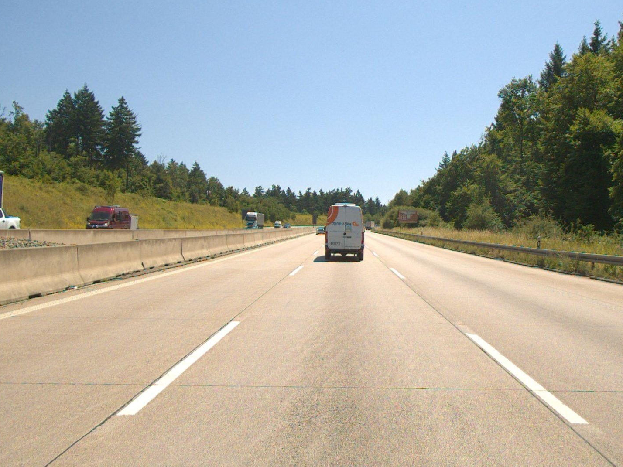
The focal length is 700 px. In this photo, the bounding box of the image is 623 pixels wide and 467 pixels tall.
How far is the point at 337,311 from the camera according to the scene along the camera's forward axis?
13328 millimetres

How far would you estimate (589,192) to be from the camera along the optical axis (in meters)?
62.5

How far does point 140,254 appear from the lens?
24.3 m

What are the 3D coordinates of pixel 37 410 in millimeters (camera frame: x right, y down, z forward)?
(-2240, 1386, 5945)

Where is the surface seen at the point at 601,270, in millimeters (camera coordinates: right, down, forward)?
(10666, 1296, 25333)

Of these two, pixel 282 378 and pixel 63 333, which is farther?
pixel 63 333

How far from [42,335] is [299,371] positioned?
437 cm

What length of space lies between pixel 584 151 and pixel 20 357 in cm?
6112

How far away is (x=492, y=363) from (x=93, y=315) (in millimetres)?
7104

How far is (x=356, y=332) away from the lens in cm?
1067

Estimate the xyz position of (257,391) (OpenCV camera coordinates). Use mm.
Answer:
(-508, 1431, 6745)

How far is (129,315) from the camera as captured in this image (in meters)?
12.4

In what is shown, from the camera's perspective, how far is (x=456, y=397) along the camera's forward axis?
6427 mm

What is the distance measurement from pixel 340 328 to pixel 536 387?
4.73m

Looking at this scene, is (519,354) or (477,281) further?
(477,281)

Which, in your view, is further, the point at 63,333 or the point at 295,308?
the point at 295,308

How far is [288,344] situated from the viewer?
945 centimetres

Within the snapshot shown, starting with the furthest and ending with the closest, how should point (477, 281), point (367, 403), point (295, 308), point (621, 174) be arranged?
point (621, 174) > point (477, 281) > point (295, 308) > point (367, 403)

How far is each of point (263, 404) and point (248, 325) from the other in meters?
4.90

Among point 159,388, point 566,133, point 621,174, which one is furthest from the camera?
point 566,133

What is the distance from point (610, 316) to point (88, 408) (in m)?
10.3

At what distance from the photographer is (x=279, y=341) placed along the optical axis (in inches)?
383

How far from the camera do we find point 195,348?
30.1ft
